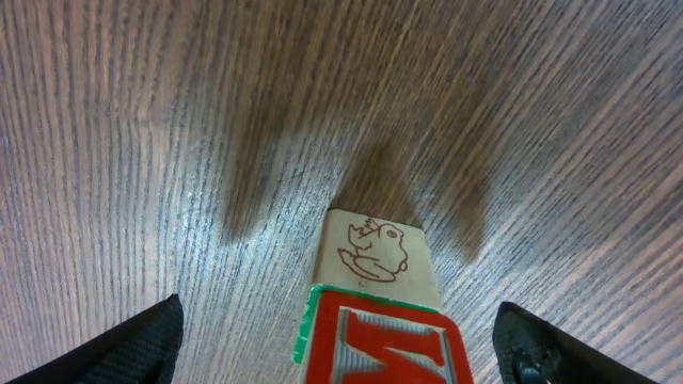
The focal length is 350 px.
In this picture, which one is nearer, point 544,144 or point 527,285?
point 544,144

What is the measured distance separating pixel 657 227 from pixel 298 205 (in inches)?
3.94

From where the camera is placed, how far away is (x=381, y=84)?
3.22 inches

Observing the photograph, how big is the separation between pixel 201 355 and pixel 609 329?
151mm

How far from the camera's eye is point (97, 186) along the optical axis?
0.338 feet

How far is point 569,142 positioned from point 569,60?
0.020 meters

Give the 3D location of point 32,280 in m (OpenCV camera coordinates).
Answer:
(-0.113, 0.033, 0.127)

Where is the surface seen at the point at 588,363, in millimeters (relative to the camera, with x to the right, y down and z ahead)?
(45, 31, 62)

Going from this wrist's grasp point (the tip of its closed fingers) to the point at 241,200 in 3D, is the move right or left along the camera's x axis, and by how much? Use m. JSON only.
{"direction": "left", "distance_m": 0.028}

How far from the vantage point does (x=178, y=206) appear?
0.104m

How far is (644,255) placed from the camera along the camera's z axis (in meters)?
0.100

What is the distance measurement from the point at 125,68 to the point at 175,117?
0.63 inches

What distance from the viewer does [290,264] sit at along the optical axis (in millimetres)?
112

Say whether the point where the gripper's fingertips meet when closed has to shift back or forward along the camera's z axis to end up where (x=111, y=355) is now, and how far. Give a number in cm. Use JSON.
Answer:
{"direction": "back", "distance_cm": 2.8}

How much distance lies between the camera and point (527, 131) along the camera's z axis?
84 mm

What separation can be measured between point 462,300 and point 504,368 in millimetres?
27

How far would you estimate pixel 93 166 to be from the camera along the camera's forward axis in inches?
3.94

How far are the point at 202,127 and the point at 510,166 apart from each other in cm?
8.1

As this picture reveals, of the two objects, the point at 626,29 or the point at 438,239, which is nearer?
the point at 626,29

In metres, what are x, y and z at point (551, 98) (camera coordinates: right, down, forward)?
(0.050, -0.022, 0.080)

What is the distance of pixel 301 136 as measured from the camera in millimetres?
90

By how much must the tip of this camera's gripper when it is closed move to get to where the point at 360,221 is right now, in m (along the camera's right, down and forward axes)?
(0.006, -0.026, 0.003)

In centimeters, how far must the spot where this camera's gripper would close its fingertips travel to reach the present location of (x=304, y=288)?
2.4

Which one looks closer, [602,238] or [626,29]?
[626,29]

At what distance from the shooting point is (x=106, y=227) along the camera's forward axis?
11.1 cm
